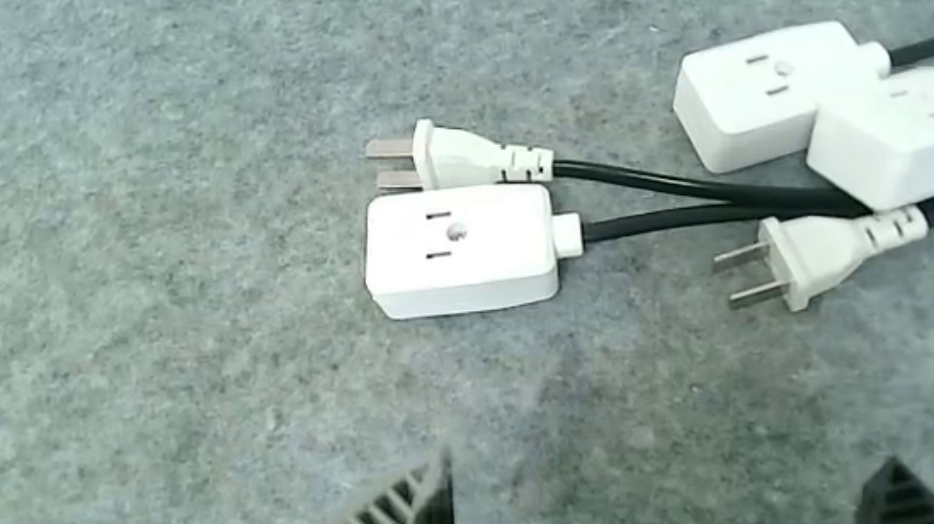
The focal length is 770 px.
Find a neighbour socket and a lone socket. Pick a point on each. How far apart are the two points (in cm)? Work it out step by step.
Neighbour socket: pixel (919, 131), depth ~ 18.1 cm
Lone socket: pixel (460, 250), depth ~ 19.5 cm
Difference in the image plane ~ 11.2 cm
Depth difference = 19.5 - 18.1 = 1.4 cm
Distance = sqrt(difference in the image plane**2 + depth difference**2) = sqrt(11.2**2 + 1.4**2) = 11.3 cm
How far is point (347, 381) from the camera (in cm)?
20.5
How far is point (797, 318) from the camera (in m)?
0.196
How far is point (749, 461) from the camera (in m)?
0.184
